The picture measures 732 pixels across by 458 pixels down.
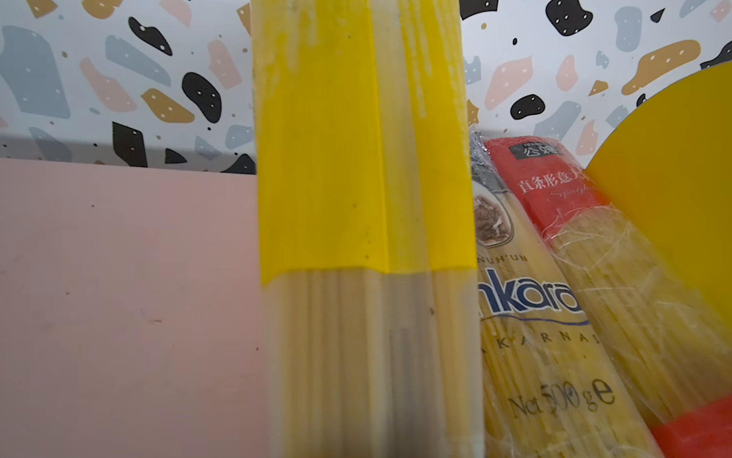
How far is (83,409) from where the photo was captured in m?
0.133

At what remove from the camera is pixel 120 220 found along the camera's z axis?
202 millimetres

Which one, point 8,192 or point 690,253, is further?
point 8,192

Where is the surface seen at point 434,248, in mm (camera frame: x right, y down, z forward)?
(14, 4, 67)

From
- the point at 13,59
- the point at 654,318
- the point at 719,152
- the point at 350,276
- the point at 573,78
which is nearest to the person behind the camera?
the point at 350,276

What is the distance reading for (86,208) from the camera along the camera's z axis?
0.676 feet

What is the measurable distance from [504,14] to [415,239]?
0.321 m

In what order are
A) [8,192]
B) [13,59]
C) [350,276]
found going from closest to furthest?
[350,276], [8,192], [13,59]

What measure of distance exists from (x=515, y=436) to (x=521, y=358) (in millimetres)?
28

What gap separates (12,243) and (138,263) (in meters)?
0.061

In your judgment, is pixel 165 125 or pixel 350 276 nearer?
pixel 350 276

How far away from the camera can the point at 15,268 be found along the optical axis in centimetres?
17.5

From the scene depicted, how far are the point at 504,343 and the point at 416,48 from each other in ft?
0.358

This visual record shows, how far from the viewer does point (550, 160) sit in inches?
9.48

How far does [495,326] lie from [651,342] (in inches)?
2.85

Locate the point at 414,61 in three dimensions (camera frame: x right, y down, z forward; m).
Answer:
(0.012, -0.036, 0.080)

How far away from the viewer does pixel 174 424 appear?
132 millimetres

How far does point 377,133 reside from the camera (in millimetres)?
75

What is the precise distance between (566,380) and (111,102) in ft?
1.322

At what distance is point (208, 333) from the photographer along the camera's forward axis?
159mm

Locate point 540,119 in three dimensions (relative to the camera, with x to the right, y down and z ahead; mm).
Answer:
(196, -114, 374)

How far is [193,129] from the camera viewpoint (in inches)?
13.93
